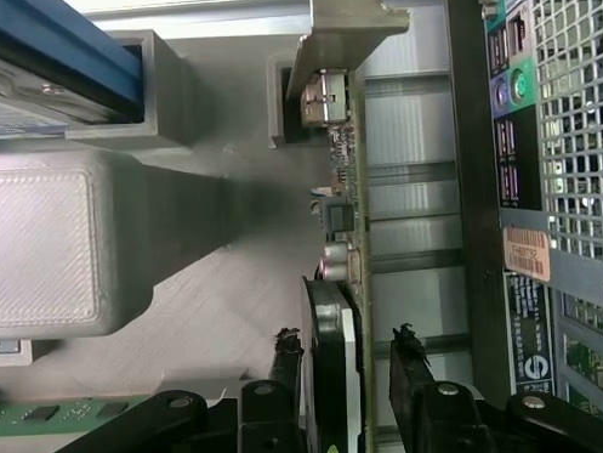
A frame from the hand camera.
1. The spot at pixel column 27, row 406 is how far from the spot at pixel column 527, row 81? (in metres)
0.242
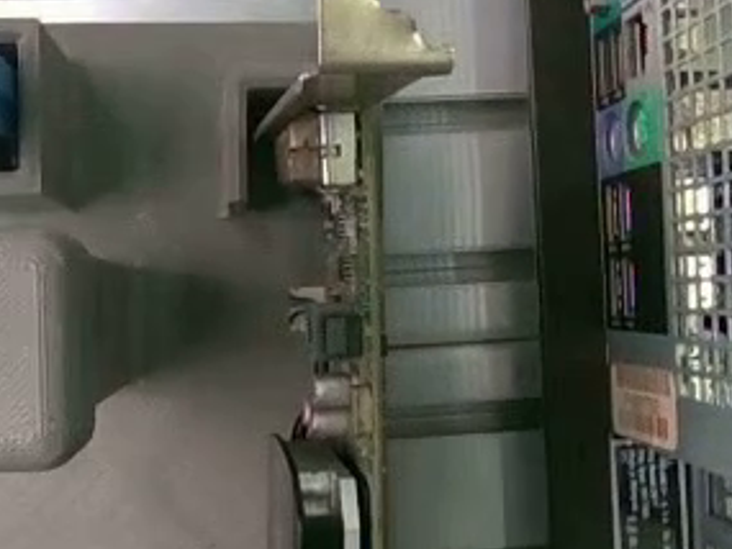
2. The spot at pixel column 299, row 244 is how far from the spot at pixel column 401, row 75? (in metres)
0.117
